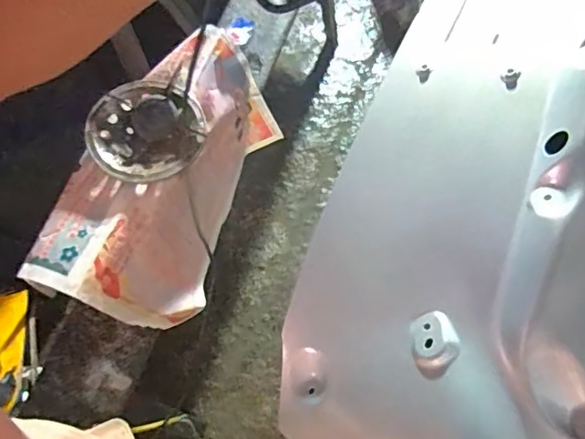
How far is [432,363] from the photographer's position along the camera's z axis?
0.566m

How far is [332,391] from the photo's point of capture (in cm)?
62.7

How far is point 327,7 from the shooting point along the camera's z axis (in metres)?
1.979

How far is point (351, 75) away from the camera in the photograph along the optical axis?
187.8 centimetres

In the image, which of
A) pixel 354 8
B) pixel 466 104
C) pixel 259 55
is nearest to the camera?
pixel 466 104

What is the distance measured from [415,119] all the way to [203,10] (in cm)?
87.5

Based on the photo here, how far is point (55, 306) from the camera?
56.95 inches

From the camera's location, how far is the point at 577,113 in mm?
610

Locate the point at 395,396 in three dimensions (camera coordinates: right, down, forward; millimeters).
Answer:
(112, 192, 594)

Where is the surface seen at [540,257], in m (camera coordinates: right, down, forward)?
(0.251, 0.038, 0.553)

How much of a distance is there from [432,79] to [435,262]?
264 millimetres

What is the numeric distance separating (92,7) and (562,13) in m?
0.575

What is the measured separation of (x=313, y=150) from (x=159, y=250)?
84.8 centimetres

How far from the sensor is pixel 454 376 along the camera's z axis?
0.570 meters

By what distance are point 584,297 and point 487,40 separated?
1.192ft

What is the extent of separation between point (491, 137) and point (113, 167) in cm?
62.9

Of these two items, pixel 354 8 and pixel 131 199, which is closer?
pixel 131 199

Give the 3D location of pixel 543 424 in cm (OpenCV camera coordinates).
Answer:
(23.6, 19.3, 51.5)

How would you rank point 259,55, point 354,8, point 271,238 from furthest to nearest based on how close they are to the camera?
point 354,8, point 271,238, point 259,55

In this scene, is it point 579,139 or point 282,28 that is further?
point 282,28

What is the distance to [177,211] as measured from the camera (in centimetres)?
101.4

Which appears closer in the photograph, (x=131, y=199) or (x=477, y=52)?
(x=477, y=52)

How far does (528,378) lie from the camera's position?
0.534 metres
